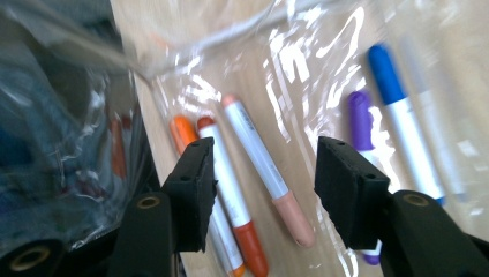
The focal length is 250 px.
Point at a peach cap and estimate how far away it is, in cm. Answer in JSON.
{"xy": [293, 218], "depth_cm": 19.7}
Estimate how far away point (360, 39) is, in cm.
20.4
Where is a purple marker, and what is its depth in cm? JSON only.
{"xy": [362, 122], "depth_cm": 19.2}
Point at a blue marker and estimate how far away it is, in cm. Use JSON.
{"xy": [397, 110], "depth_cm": 19.1}
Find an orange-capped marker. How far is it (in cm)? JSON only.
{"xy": [227, 191], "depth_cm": 19.2}
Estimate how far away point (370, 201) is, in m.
0.070
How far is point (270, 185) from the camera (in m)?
0.192
